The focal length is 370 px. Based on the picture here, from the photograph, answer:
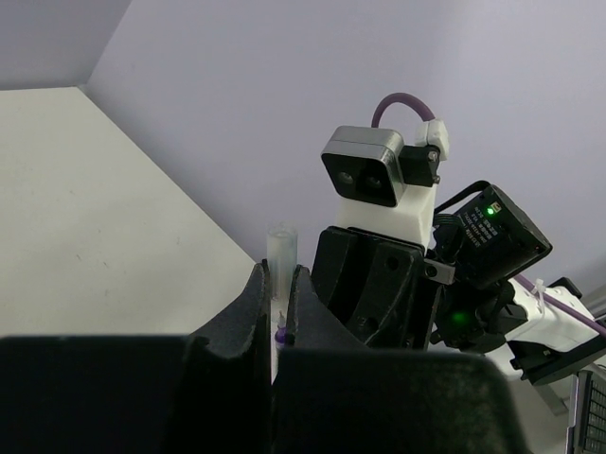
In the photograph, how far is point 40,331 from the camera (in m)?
0.418

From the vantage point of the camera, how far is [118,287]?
0.524m

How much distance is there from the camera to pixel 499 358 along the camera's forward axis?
0.485m

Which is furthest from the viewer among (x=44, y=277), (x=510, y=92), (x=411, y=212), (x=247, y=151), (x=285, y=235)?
(x=247, y=151)

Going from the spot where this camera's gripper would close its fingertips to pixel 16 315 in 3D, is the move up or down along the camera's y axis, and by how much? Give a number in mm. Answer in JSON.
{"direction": "down", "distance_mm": 79}

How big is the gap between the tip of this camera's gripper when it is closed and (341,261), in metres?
0.063

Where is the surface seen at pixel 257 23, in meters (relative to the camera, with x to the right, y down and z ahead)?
(-0.078, -0.363, 0.647)

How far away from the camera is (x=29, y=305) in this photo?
426 mm

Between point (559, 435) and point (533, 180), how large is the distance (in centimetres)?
51.1

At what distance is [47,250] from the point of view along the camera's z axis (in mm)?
482

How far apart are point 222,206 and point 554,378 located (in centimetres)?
64.5

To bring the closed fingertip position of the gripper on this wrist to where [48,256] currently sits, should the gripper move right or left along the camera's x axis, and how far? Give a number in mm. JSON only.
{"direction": "left", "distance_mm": 323}

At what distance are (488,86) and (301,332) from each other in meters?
0.662

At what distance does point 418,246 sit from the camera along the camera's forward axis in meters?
0.209

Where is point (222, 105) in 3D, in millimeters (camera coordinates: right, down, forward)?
(-153, -241, 718)

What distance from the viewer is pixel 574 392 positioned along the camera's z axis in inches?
23.74

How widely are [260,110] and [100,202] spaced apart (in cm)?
32.8

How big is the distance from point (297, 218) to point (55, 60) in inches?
20.57

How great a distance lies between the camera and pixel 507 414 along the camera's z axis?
0.101 feet

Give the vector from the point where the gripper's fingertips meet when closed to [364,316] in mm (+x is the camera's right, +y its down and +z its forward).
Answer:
(38, 27, 40)

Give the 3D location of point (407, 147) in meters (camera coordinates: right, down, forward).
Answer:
(0.056, -0.044, 0.197)

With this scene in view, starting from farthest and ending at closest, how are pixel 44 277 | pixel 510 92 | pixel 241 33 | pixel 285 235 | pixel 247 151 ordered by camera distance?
pixel 247 151 > pixel 241 33 > pixel 510 92 > pixel 44 277 > pixel 285 235

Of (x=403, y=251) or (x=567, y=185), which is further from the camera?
(x=567, y=185)

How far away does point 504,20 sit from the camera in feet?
1.858

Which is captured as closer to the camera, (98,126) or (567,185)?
(567,185)

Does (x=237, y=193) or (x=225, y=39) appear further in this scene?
(x=237, y=193)

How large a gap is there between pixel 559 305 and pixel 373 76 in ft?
1.489
